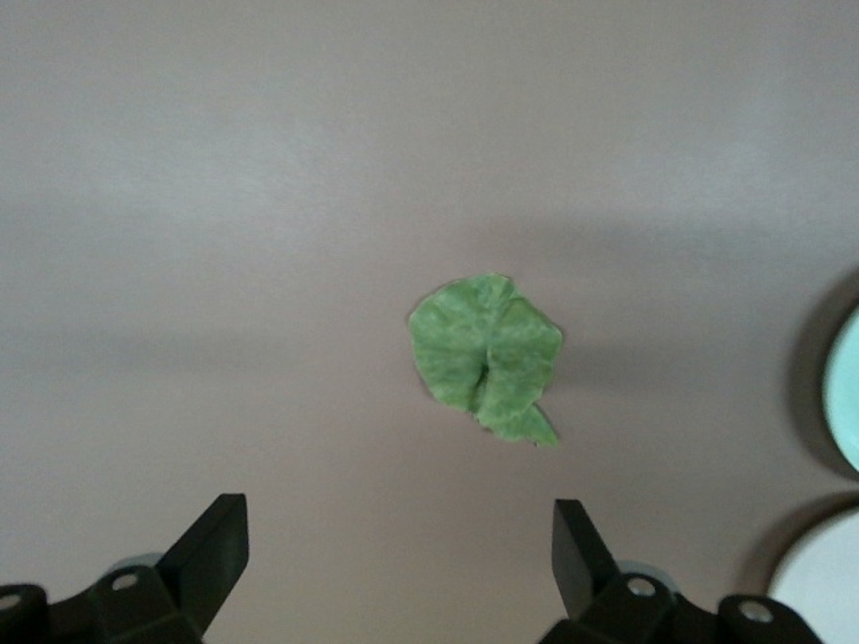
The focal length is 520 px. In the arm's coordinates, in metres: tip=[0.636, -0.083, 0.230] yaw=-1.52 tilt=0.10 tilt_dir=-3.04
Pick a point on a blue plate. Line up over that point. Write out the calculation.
Blue plate: pixel (836, 392)
Spot straight below the gripper: (418, 351)
Offset right in the picture ≈ 0.316 m
Offset up in the picture ≈ -0.035 m
Picture right, in the arm's axes = (cos(yaw), sin(yaw)) = (cos(-1.52), sin(-1.52)) = (0.051, -0.999)
Picture up, in the arm's axes = (-sin(yaw), cos(yaw)) = (0.999, 0.051)
Move = offset right * picture right + offset up * picture up = 0.316 * (0.051, -0.999) + (-0.035) * (0.999, 0.051) = (-0.019, -0.317) m
Goal = tip + move = (0.636, -0.083) + (-0.019, -0.317) = (0.617, -0.400) m
Distance to move = sqrt((-0.019)^2 + (-0.317)^2) = 0.318 m
Lined up before the move (within 0.02 m)? 0.318 >= 0.02, so no
